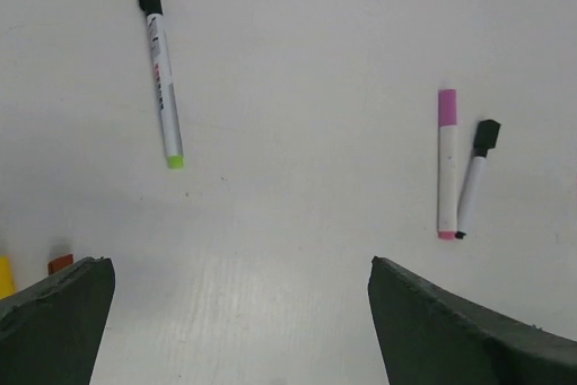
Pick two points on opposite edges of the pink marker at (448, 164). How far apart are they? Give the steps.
Physical span: about 12.2 cm
Edges: (448, 89), (448, 239)
Span in pixels = 239 - 89 = 150 px
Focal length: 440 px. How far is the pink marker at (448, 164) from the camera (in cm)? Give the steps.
Depth = focal length * physical span / span in pixels = 440 * 12.2 / 150 = 35.8 cm
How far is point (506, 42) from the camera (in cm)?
39.0
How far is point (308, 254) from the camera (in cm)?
32.0
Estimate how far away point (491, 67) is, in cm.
38.3
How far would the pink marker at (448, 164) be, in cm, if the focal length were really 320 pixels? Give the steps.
Depth = focal length * physical span / span in pixels = 320 * 12.2 / 150 = 26.0 cm
